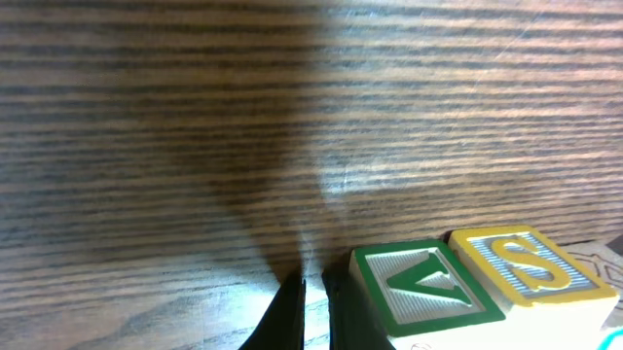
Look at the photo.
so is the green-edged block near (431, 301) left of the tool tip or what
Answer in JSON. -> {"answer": false}
